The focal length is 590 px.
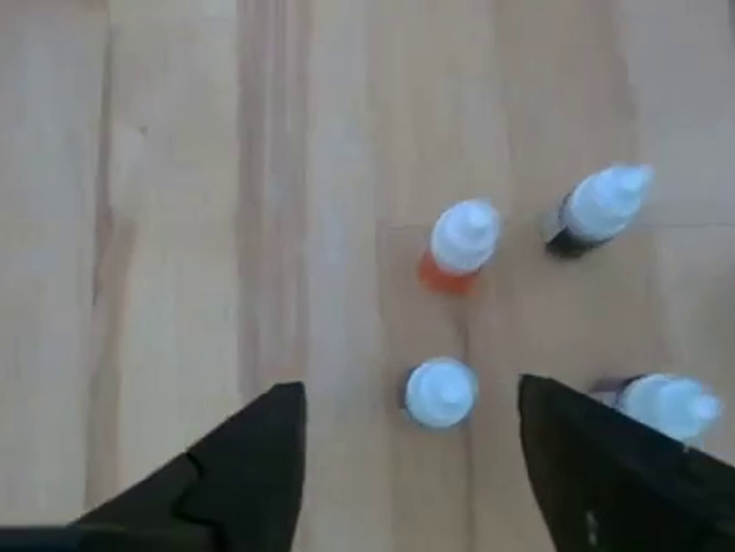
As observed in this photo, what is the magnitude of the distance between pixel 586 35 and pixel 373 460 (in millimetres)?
170

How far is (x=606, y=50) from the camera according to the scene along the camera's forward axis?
0.219 meters

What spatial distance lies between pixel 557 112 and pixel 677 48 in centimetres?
5.4

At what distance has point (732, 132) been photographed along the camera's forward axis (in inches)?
8.39

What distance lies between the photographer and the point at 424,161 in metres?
0.207

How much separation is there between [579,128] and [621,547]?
169 millimetres

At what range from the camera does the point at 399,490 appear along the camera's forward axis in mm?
182

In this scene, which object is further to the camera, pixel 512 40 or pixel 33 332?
pixel 512 40

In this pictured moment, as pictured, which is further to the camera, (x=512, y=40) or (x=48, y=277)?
(x=512, y=40)

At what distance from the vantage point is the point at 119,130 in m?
0.205

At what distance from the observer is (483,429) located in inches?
7.35

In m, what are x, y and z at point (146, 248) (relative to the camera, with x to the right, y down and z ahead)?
(-0.074, -0.009, 0.196)

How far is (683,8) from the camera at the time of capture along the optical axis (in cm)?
22.4

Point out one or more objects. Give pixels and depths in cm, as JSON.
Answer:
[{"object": "orange bottle", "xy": [459, 245], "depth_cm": 16.0}]

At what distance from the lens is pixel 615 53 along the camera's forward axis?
0.718 feet

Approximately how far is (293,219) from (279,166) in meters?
0.020

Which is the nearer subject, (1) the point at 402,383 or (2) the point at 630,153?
(1) the point at 402,383

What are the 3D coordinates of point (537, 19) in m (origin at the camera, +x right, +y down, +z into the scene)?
(0.063, -0.095, 0.221)
